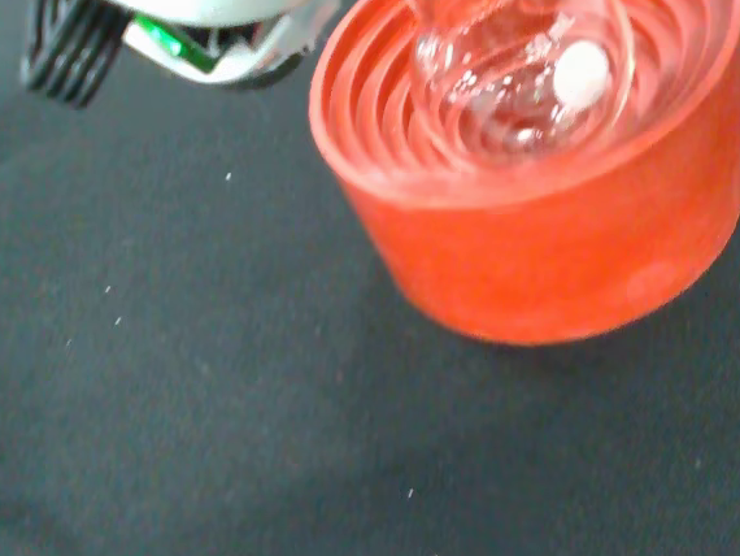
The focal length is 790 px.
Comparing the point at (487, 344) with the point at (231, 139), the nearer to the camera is the point at (487, 344).
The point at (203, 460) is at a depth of 20 cm.
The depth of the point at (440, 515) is 17 cm.
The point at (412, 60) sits 18 cm from the camera.
